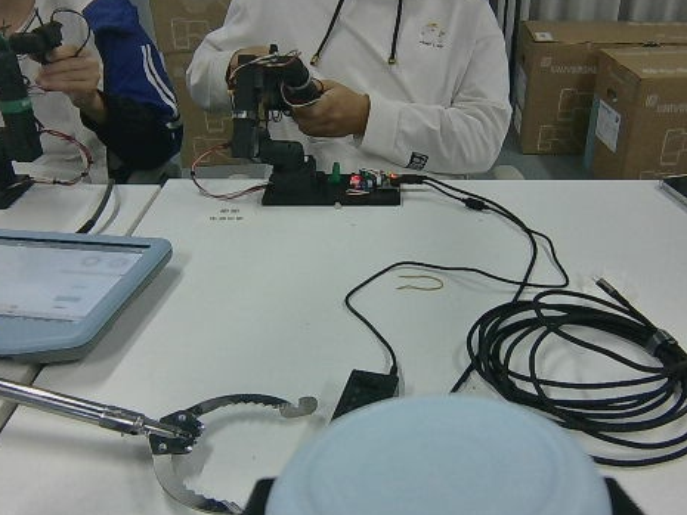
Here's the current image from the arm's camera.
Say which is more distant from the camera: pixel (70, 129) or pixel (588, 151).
Pixel (588, 151)
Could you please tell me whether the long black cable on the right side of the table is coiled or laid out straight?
Coiled in loops
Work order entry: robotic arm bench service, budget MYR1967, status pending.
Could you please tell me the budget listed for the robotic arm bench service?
The budget listed for the robotic arm bench service is MYR1967.
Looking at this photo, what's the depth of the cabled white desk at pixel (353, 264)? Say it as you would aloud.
Eight hundred thirty-eight millimetres
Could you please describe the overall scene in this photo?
Two people, whose faces are out of view, are at white tables with their hands on small black robotic arms. On the tables are black cables, a metal tool with curved jaws and a tablet-like device with a blue-grey frame. Cardboard boxes are stacked in the background.
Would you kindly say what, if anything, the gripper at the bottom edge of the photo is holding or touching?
A rounded pale blue object is at the bottom edge, but it isn't clear whether the gripper is holding or touching anything.
